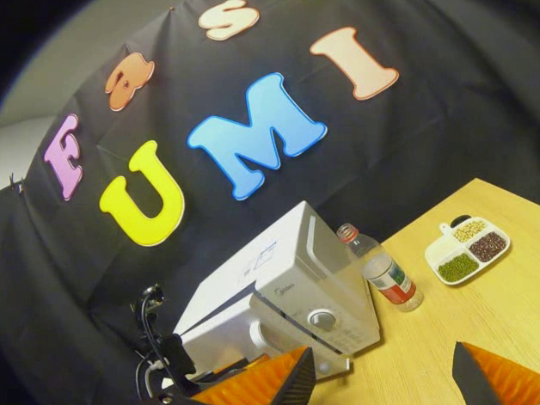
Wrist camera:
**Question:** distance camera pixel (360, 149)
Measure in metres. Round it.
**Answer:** Looks like 0.73 metres.

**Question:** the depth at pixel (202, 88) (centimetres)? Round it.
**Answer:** Around 81 centimetres.

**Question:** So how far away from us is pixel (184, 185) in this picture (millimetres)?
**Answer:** The camera is 850 millimetres from pixel (184, 185).

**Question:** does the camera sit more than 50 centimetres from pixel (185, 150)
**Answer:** Yes.

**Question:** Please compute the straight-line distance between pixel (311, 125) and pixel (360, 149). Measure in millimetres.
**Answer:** I get 161 millimetres.

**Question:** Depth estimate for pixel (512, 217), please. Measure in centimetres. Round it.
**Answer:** About 38 centimetres.

